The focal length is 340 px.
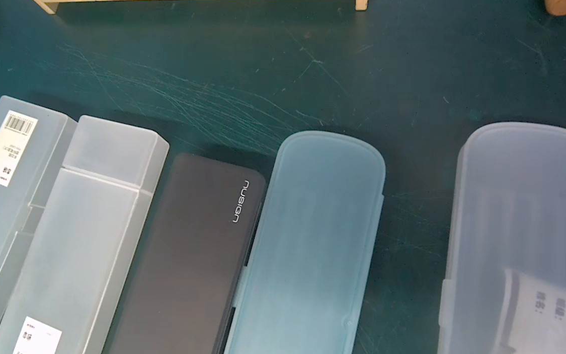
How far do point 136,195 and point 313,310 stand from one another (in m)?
0.148

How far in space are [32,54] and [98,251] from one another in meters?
0.219

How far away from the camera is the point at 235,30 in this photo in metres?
0.298

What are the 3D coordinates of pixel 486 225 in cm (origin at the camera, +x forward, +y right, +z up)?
(21.2, 12.4, -2.8)

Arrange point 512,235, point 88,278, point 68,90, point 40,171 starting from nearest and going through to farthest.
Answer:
point 512,235 → point 88,278 → point 40,171 → point 68,90

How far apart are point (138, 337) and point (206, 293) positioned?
2.10 inches

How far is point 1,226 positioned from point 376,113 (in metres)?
0.301

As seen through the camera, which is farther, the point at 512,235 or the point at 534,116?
the point at 534,116

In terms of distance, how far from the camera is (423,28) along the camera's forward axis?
0.890 ft

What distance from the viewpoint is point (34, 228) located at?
0.874 ft

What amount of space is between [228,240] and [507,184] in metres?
0.179

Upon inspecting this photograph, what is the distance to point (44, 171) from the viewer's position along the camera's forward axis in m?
0.267

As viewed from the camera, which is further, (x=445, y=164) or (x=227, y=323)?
(x=445, y=164)

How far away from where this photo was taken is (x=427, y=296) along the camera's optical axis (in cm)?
21.5

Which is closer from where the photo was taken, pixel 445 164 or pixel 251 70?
pixel 445 164

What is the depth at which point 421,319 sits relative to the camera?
211mm

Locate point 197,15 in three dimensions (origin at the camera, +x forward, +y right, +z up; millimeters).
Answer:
(308, -77, 132)

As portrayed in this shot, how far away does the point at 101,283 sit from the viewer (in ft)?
0.747

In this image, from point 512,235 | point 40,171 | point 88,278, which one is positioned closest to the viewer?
point 512,235

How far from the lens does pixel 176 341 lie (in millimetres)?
208

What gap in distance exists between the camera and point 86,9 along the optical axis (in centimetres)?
33.4

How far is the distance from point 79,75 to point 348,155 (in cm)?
25.7

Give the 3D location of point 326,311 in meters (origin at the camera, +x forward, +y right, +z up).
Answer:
(0.206, 0.027, -0.078)
